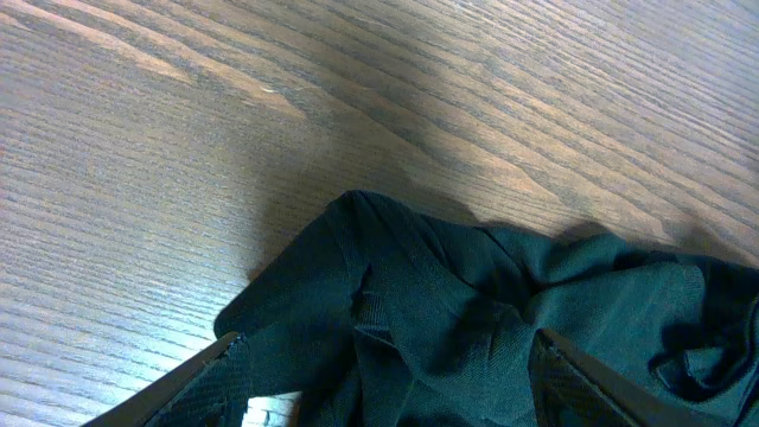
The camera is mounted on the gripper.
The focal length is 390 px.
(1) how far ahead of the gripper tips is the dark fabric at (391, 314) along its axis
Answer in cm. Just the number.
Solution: 8.0
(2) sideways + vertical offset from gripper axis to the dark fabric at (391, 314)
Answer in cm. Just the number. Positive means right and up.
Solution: (0.5, -5.7)
